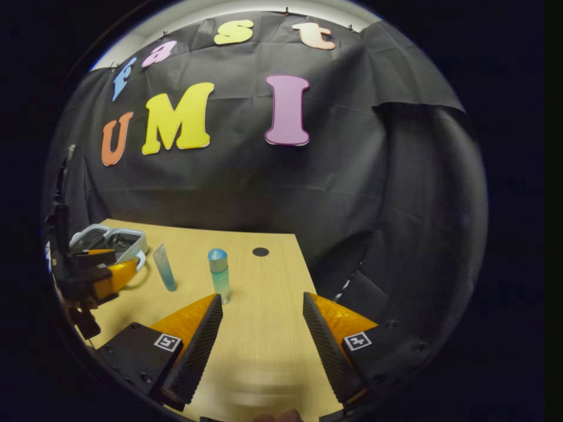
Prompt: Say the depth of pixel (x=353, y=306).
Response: The camera is 35.2 in from pixel (x=353, y=306).

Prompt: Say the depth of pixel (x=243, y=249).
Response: The camera is 23.0 in from pixel (x=243, y=249).

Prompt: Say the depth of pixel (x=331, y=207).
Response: The camera is 28.3 in from pixel (x=331, y=207).

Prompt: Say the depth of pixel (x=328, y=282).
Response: The camera is 34.7 in from pixel (x=328, y=282).

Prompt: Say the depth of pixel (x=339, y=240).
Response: The camera is 30.8 in from pixel (x=339, y=240).

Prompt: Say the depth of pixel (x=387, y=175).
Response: The camera is 28.4 in from pixel (x=387, y=175).

